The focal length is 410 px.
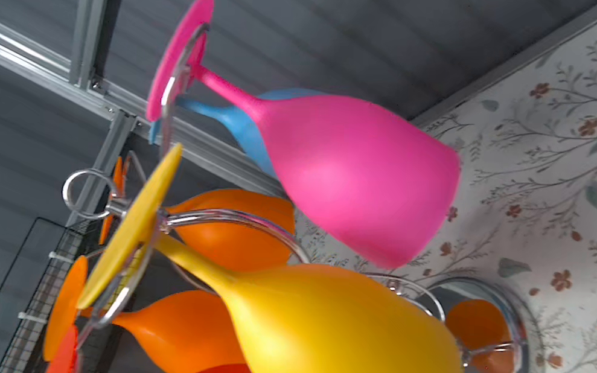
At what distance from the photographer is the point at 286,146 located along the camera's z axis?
9.71 inches

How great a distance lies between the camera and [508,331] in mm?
361

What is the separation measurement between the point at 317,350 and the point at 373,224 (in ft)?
0.29

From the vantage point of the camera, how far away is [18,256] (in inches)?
23.25

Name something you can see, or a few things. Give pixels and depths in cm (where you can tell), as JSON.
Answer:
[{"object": "rack", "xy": [527, 354], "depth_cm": 34.2}, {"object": "glasses", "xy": [338, 354]}]

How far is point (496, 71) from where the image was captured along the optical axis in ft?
1.71

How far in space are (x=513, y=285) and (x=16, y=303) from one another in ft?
2.13

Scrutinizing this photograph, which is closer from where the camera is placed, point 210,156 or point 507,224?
point 507,224

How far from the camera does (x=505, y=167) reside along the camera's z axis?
0.44m

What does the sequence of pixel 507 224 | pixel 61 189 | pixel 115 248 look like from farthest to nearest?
1. pixel 61 189
2. pixel 507 224
3. pixel 115 248

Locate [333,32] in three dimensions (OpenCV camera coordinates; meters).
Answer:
(0.043, -0.188, 0.548)

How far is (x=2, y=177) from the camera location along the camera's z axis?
0.61 meters

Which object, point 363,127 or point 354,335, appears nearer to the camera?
point 354,335

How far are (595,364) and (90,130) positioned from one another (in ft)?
2.46

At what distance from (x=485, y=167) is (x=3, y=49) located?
0.75 metres

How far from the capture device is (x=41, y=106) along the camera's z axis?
677 mm

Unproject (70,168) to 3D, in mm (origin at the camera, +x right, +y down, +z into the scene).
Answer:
(-394, -27, 673)

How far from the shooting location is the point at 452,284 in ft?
1.42
